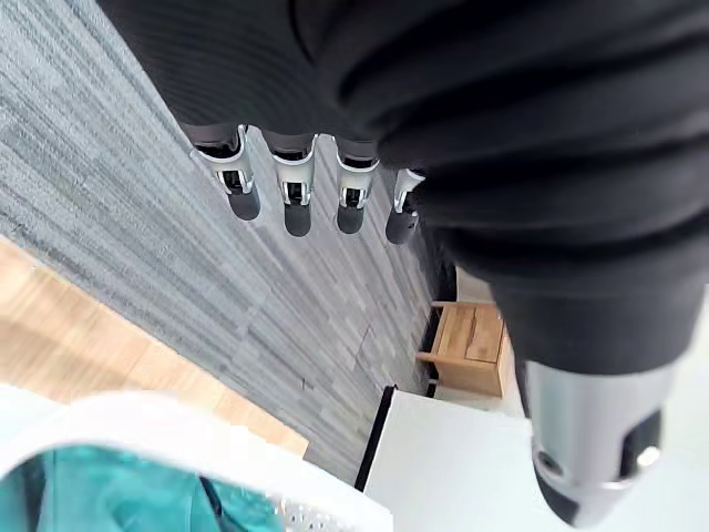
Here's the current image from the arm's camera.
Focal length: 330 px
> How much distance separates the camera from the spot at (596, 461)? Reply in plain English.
The spot at (596, 461) sits 8 cm from the camera.
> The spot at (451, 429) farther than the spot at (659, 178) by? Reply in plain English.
The spot at (451, 429) sits deeper in the scene than the spot at (659, 178), by 130 cm.
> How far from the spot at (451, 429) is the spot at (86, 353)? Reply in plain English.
A straight line from the spot at (86, 353) to the spot at (451, 429) would be 141 cm long.
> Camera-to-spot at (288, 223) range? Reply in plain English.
The spot at (288, 223) has a depth from the camera of 19 cm.
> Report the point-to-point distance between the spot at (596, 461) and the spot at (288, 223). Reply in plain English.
The segment joining the spot at (596, 461) and the spot at (288, 223) has a length of 17 cm.
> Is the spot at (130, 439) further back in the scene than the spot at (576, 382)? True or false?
True
